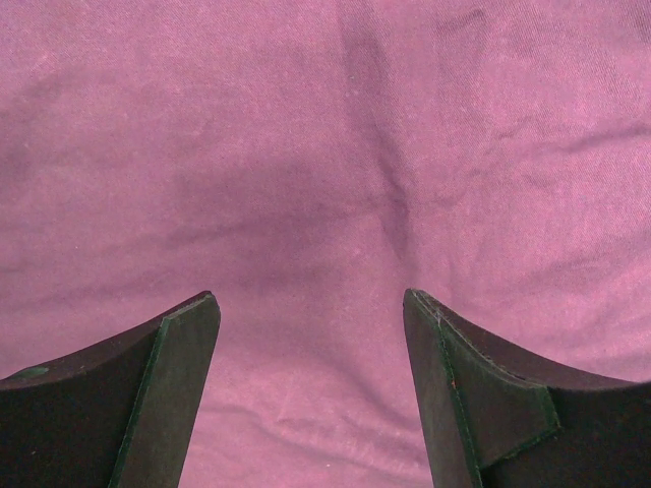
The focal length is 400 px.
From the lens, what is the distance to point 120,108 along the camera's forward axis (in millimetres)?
173

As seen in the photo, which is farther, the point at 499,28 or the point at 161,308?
the point at 161,308

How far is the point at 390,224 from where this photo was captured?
194 mm

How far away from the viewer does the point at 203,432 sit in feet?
0.797

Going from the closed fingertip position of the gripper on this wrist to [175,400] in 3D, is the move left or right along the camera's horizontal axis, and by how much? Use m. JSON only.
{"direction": "left", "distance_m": 0.034}

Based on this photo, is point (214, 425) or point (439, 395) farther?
point (214, 425)

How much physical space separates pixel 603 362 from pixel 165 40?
279mm

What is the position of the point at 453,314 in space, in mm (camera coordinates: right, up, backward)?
(35, -19, -114)

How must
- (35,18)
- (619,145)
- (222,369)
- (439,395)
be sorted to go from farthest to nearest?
(222,369)
(619,145)
(35,18)
(439,395)

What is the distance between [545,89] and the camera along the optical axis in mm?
172

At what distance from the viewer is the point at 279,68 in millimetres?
168

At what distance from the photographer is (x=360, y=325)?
0.215 meters

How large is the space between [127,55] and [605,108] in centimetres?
20.8

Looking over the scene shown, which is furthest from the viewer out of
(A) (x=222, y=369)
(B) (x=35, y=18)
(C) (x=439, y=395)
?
(A) (x=222, y=369)

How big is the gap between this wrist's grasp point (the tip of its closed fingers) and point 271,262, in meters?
0.057

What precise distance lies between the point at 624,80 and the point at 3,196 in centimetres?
28.7

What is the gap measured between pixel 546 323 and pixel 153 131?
22.2 centimetres

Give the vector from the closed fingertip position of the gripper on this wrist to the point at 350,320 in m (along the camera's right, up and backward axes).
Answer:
(0.018, -0.020, -0.064)

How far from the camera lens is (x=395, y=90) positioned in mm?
171

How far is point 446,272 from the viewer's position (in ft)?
0.667

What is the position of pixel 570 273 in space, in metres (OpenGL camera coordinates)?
(0.125, -0.013, -0.205)

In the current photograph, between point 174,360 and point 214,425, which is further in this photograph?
point 214,425

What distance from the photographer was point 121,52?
165 mm

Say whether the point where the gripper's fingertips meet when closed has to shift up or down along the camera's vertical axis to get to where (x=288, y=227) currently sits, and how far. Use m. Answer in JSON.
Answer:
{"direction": "up", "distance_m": 0.029}

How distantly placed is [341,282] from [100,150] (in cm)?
12.9

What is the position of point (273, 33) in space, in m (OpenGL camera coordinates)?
(-0.023, 0.089, -0.163)

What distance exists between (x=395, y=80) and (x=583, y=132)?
89 millimetres
